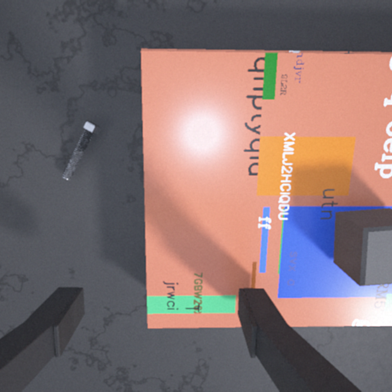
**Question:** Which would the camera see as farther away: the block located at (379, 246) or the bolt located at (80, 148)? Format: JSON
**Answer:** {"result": "bolt"}

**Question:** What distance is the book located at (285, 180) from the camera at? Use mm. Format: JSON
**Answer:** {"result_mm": 138}

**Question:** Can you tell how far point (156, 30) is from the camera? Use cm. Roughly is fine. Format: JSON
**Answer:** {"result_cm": 15}

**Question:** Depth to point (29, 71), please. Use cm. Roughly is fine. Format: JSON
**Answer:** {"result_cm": 15}

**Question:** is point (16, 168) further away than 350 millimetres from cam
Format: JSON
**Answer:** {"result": false}

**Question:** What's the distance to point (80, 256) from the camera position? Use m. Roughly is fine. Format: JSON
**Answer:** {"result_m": 0.17}

